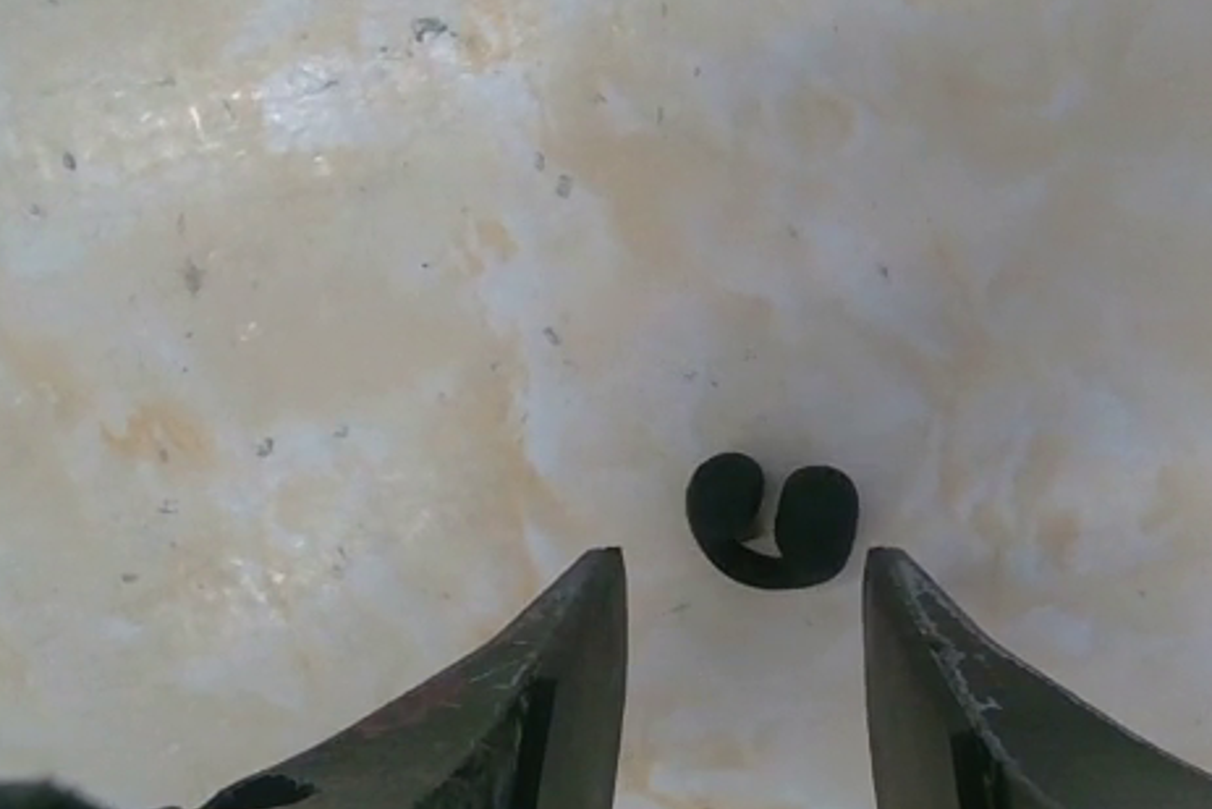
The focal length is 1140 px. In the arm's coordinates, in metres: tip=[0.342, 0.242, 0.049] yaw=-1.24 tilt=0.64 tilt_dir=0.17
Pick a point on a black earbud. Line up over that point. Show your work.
Black earbud: at (818, 506)
Going straight down, the gripper lands at: (727, 514)
Gap right in the image ≈ 0.014 m
Gap up in the image ≈ 0.001 m
Image right, in the arm's axes = (cos(yaw), sin(yaw)) = (cos(-1.24), sin(-1.24)) = (0.325, -0.946)
Image up, in the arm's axes = (-sin(yaw), cos(yaw)) = (0.946, 0.325)
Move = gap right * image right + gap up * image up = 0.014 * (0.325, -0.946) + 0.001 * (0.946, 0.325) = (0.005, -0.013) m
New position = tip + move = (0.342, 0.242) + (0.005, -0.013) = (0.347, 0.229) m
Distance to move = sqrt(0.005^2 + (-0.013)^2) = 0.014 m
Already lined up (within 0.02 m)? 0.014 < 0.02, so yes
